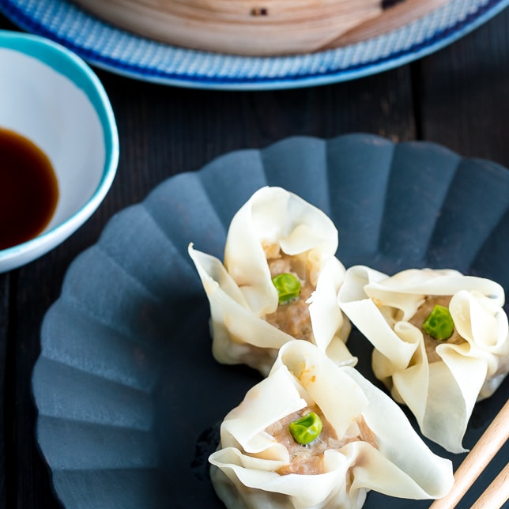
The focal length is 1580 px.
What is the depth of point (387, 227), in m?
0.545
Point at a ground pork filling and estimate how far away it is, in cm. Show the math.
Location: (318, 446)
Opposite edges: (280, 443), (371, 431)
Span in pixels = √((371 − 280)² + (443 − 431)²) = 92 px
Real span ≈ 2.8 cm
Distance from the camera = focal length × real span ÷ span in pixels = 1580 × 2.8 ÷ 92 = 48.1 cm
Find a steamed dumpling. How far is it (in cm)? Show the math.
Location: (322, 464)
Opposite edges: (209, 458), (450, 461)
Span in pixels = √((450 − 209)² + (461 − 458)²) = 241 px
Real span ≈ 7.2 cm
Distance from the camera = focal length × real span ÷ span in pixels = 1580 × 7.2 ÷ 241 = 47.2 cm
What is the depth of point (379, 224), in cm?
54.6
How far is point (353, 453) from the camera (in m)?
0.474
